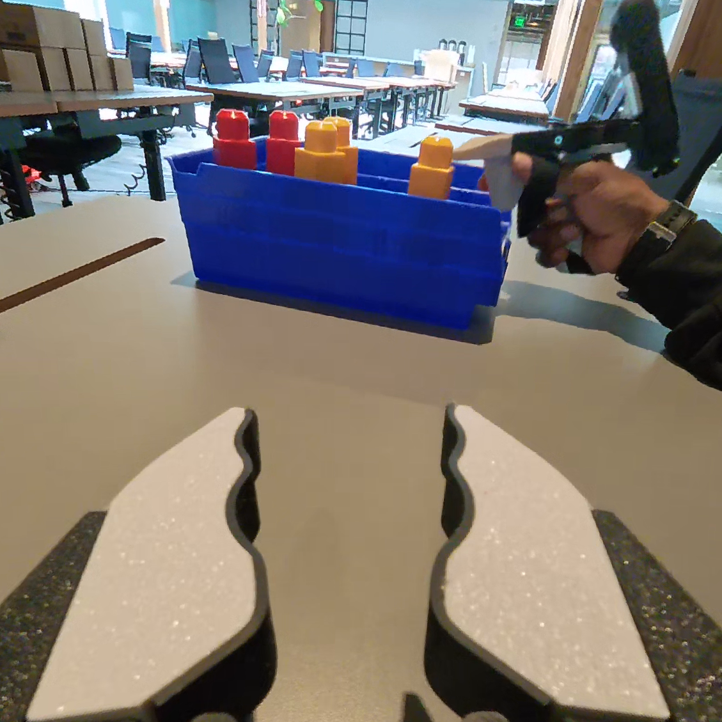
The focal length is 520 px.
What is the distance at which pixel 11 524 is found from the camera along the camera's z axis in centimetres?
21.9

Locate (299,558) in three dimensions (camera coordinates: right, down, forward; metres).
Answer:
(-0.028, 0.091, 0.218)

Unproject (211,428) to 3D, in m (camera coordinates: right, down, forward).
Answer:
(-0.034, 0.017, 0.115)

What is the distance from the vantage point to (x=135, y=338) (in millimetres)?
396

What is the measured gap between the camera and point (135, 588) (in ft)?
0.234

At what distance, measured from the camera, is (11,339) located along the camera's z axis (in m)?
0.376

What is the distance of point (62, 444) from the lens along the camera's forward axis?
0.275 meters

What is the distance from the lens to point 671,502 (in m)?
0.279

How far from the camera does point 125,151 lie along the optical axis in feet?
15.729

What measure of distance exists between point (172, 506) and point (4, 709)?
0.128 feet

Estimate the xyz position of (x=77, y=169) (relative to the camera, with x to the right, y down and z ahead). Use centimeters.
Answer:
(-135.7, -85.2, 265.4)

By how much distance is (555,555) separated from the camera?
0.080 metres

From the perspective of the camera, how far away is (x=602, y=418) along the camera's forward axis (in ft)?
1.161
